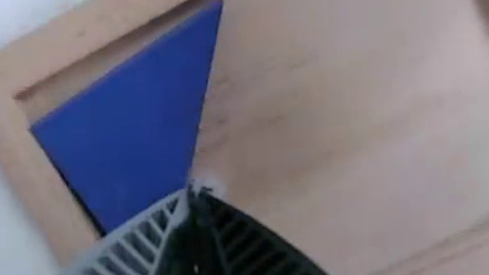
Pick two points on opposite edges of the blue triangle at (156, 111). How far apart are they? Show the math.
True size ≈ 2.7 cm
Endpoints: (123, 63), (191, 162)
Size in pixels = √((191 − 123)² + (162 − 63)²) = 120 px
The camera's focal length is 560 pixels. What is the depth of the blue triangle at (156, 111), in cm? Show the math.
Depth = focal length × true size ÷ size in pixels = 560 × 2.7 ÷ 120 = 12.6 cm
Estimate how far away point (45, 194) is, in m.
0.128
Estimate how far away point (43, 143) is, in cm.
12.4
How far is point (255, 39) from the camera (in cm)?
12.4
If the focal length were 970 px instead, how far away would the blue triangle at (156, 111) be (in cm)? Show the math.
Depth = focal length × true size ÷ size in pixels = 970 × 2.7 ÷ 120 = 21.8 cm
